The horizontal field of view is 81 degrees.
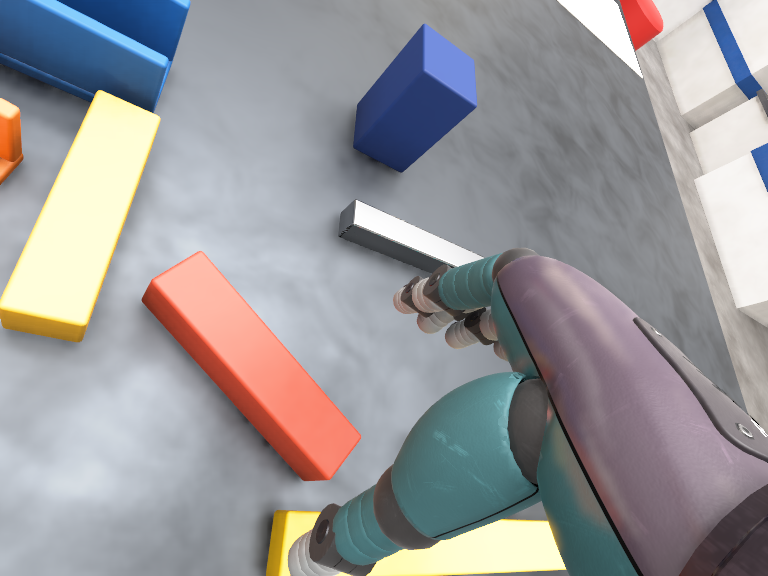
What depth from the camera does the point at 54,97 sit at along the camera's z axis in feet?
0.783

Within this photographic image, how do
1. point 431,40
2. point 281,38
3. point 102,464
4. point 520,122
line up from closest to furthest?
point 102,464
point 431,40
point 281,38
point 520,122

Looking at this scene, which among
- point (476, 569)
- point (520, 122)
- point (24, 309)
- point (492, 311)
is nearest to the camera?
point (492, 311)

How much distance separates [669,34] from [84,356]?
6.664m

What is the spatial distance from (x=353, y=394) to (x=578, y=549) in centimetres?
21.7

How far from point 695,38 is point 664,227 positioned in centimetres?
568.4

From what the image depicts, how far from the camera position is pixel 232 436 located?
23.2 cm

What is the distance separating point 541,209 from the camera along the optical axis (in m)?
0.505

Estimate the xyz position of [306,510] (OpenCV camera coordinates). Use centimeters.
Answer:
(-4.2, 12.0, 24.1)

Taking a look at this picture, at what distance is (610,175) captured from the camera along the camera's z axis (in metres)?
0.661

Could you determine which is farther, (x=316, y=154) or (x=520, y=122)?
(x=520, y=122)

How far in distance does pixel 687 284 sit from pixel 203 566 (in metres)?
0.746

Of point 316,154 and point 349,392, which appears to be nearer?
point 349,392

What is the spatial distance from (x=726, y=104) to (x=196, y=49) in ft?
19.229

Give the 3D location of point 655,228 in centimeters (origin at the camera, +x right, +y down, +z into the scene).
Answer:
(42.0, -9.2, 69.4)

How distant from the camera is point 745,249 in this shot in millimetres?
3640

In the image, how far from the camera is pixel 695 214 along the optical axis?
12.502ft

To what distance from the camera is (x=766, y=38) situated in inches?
167.00

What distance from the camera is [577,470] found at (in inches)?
3.01

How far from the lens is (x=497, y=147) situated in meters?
0.495

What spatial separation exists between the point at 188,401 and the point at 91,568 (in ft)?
0.244

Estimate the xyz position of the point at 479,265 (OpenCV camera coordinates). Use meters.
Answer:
(0.033, -0.008, 0.153)

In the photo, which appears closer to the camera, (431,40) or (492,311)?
(492,311)
